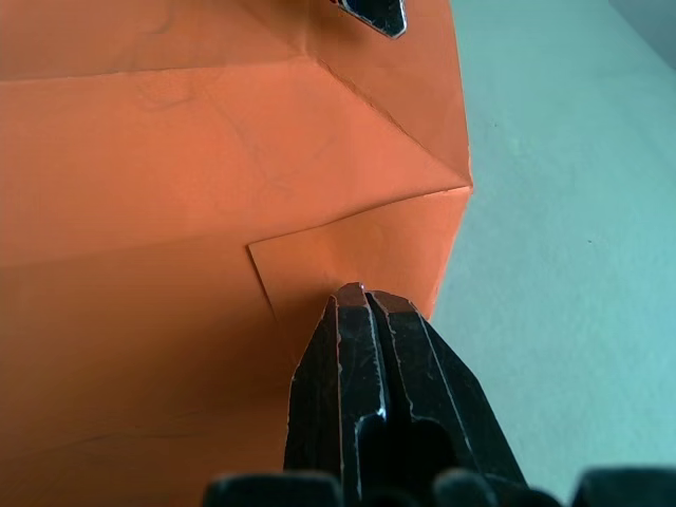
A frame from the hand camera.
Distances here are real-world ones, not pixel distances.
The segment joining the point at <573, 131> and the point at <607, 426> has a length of one hundred twelve millimetres.
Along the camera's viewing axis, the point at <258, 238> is one hundred seven millimetres out.
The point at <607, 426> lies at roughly one hundred eleven millimetres from the camera.
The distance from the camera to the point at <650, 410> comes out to one hundred sixteen millimetres.
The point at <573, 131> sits one hundred sixty-five millimetres from the camera.
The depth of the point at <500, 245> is one hundred twenty-nine millimetres.
